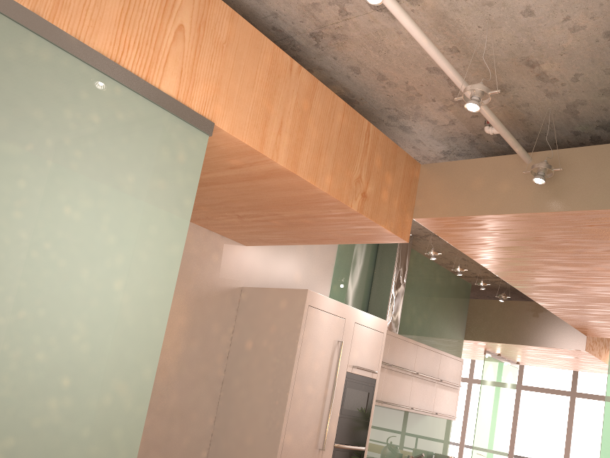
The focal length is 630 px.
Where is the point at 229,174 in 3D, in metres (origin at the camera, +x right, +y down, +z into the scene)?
(-0.43, -0.31, 3.61)

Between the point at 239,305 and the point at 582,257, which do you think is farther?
the point at 239,305

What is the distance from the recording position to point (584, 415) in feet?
36.5

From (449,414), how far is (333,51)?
499cm

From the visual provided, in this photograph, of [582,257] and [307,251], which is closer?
[582,257]

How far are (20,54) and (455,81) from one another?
77.9 inches

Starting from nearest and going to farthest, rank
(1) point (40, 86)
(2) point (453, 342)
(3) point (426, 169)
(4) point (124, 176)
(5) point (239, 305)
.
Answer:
(1) point (40, 86)
(4) point (124, 176)
(3) point (426, 169)
(5) point (239, 305)
(2) point (453, 342)

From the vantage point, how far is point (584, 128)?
13.0 ft

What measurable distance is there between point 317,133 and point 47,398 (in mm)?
2005

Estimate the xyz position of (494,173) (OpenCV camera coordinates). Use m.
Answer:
(1.22, -0.35, 4.05)

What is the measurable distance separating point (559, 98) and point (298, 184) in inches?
62.5

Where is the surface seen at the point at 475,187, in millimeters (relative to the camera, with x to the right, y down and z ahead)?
(1110, -267, 4102)

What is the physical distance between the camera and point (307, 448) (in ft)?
15.4

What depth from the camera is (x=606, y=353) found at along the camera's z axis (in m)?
8.06

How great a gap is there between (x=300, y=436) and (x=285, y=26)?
2909mm

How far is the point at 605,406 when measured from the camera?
7.35 feet

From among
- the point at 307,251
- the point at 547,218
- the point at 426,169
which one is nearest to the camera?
the point at 547,218

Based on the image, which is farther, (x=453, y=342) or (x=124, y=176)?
(x=453, y=342)

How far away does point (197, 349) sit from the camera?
15.9 ft

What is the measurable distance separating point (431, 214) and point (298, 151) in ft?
4.10

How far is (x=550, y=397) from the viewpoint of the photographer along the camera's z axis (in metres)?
11.6

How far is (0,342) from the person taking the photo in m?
2.16

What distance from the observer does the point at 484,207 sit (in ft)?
13.2
